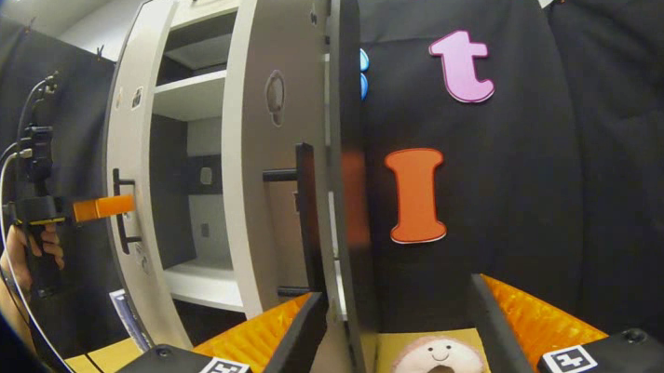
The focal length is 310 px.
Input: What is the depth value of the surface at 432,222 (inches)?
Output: The surface at 432,222 sits about 25.1 in away.
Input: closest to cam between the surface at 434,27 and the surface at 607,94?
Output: The surface at 607,94 is closer to the camera.
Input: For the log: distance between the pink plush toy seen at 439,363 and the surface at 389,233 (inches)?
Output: Estimated: 13.5 in.
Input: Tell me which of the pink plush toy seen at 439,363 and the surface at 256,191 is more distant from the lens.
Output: The pink plush toy seen at 439,363 sits farther back.
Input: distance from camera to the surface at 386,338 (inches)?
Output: 24.9 in, roughly.
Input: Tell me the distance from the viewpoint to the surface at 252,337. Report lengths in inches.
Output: The depth is 4.0 in.
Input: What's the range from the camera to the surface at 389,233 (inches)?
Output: Its depth is about 26.0 in.
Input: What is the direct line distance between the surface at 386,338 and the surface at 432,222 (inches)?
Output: It's about 13.5 in.
